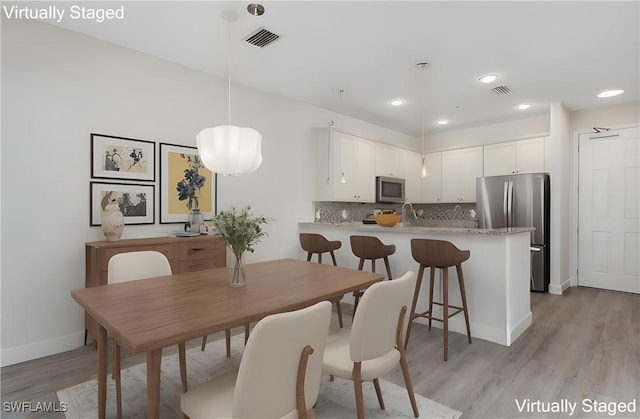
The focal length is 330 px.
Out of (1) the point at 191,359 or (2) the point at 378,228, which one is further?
(2) the point at 378,228

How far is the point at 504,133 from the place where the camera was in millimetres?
5582

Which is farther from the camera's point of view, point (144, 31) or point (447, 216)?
point (447, 216)

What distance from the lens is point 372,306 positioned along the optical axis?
1.50 m

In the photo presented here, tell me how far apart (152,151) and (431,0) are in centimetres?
272

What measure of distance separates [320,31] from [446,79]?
1734mm

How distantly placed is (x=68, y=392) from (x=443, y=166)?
5978 mm

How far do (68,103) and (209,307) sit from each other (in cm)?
239

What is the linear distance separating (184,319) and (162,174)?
236 centimetres

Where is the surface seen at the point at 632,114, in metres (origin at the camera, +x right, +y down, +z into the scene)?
(4.22, -1.28, 4.52)

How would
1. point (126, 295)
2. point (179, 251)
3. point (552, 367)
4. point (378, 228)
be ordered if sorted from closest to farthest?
point (126, 295)
point (552, 367)
point (179, 251)
point (378, 228)

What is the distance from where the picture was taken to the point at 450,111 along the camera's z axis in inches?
198

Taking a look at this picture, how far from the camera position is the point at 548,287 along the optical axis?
15.4 ft

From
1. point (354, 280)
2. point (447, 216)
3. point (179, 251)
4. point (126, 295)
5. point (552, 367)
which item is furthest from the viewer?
point (447, 216)

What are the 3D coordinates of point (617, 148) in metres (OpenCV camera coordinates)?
(4.11, -0.84, 4.62)

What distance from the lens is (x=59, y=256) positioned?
107 inches

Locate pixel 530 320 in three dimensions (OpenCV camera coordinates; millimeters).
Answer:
(2126, 1121, 3377)

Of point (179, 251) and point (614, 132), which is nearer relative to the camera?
point (179, 251)

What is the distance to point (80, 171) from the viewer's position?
2.83 meters

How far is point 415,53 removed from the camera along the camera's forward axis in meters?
3.13

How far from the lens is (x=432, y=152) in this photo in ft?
21.2

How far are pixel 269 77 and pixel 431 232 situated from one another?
243 cm

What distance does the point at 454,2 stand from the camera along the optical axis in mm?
2359
